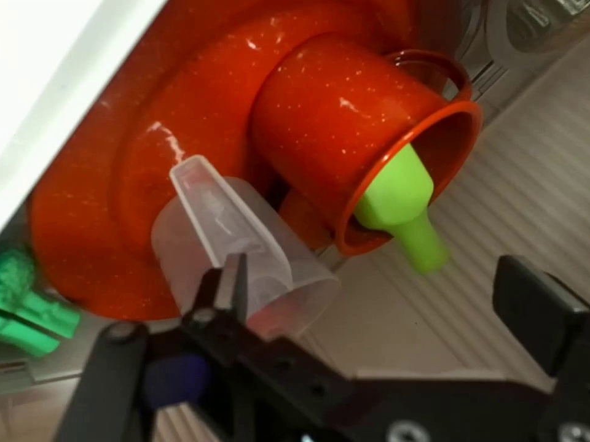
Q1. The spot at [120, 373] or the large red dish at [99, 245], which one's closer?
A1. the spot at [120, 373]

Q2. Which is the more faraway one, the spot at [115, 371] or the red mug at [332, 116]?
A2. the red mug at [332, 116]

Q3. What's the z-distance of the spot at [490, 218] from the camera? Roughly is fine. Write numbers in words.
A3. thirty-five centimetres

